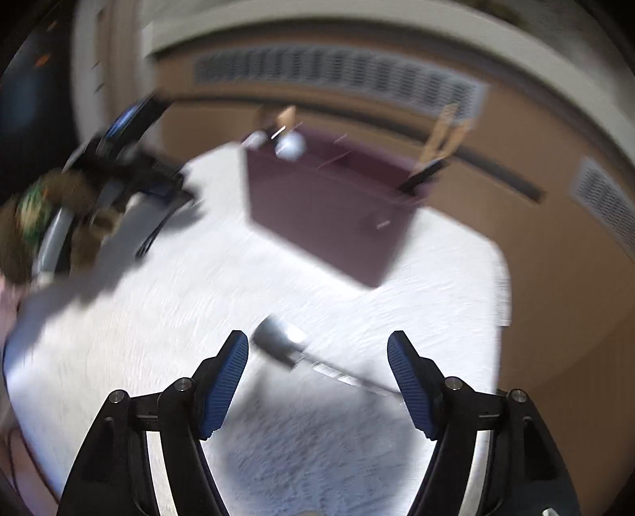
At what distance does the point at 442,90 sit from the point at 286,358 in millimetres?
378

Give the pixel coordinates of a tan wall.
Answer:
(520,165)

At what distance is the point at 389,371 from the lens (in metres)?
0.183

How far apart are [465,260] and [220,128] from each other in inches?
21.37

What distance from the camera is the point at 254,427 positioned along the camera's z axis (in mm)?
142

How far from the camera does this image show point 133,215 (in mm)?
290

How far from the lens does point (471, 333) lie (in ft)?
0.702

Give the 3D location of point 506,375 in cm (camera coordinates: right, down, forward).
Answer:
(54.0, 32.6, 49.2)

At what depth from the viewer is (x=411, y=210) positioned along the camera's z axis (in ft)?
0.543

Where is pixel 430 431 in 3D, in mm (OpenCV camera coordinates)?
(37, 55, 59)

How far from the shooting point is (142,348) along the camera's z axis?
0.547 ft

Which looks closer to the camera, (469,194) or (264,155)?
(264,155)

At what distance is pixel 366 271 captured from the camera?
22.3cm

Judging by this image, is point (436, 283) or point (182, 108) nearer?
point (436, 283)

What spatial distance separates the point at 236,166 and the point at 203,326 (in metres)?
0.313

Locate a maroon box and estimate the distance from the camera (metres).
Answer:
[327,205], 0.203 metres

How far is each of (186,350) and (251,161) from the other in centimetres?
18.2

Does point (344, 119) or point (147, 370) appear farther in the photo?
point (344, 119)

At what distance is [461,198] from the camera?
1.105 ft
